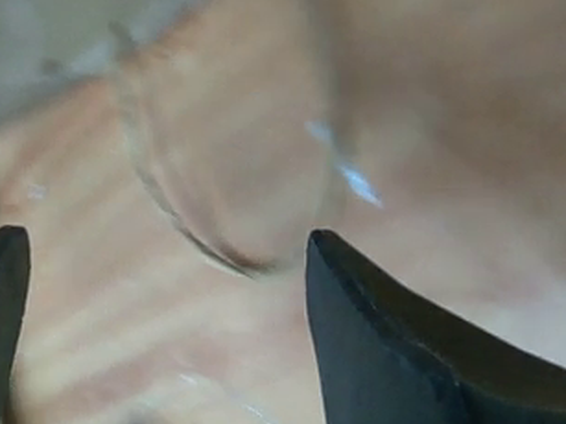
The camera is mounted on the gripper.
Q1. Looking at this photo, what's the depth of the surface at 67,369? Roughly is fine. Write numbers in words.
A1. thirty centimetres

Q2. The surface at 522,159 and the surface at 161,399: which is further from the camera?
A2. the surface at 161,399

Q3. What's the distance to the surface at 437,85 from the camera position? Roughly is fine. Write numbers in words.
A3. seventeen centimetres

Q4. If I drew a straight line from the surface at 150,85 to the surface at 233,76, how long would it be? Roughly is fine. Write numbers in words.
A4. four centimetres

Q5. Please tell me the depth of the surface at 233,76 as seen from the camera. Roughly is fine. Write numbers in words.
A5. twenty-one centimetres

